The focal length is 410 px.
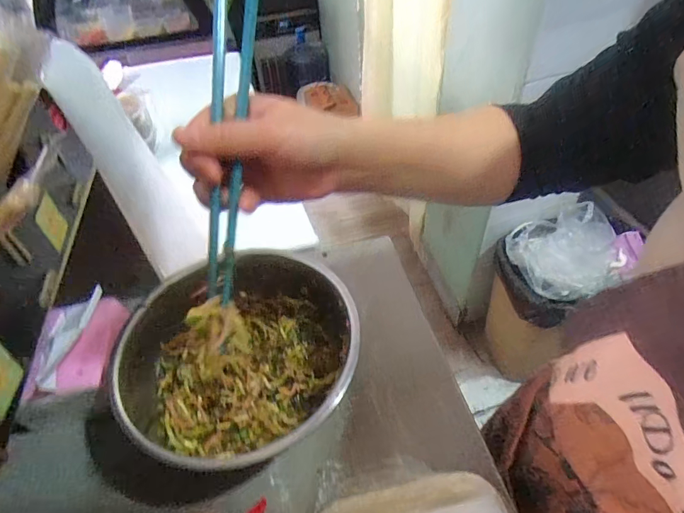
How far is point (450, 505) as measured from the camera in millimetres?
313

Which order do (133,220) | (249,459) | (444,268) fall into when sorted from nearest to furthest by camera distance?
(249,459), (133,220), (444,268)

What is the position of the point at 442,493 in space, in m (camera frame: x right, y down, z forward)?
(0.080, 0.188, 0.326)

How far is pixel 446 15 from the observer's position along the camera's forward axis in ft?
4.04

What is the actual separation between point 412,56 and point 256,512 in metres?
1.38

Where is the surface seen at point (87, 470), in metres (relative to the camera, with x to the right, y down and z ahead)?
(-0.237, 0.199, 0.382)

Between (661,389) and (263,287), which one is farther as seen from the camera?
(263,287)

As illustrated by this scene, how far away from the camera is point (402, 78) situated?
56.87 inches

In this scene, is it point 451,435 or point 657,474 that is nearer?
point 657,474

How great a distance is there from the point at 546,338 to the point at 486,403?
29.3 cm

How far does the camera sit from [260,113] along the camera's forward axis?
24.6 centimetres

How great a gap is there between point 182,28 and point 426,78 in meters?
1.04

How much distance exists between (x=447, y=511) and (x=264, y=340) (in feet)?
0.78

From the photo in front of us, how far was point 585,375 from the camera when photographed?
225 millimetres

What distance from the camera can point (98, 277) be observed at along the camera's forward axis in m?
0.53

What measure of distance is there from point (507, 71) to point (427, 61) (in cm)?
49.3

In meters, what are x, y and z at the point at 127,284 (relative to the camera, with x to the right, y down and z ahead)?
(-0.289, 0.038, 0.554)

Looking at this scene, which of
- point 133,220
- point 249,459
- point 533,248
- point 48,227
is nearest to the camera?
point 48,227

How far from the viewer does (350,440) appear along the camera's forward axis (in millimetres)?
383

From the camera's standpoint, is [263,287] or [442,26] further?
[442,26]

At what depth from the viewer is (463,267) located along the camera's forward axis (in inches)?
54.73

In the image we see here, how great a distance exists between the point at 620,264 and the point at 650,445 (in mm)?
1120

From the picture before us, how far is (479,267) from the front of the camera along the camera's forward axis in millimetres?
1391
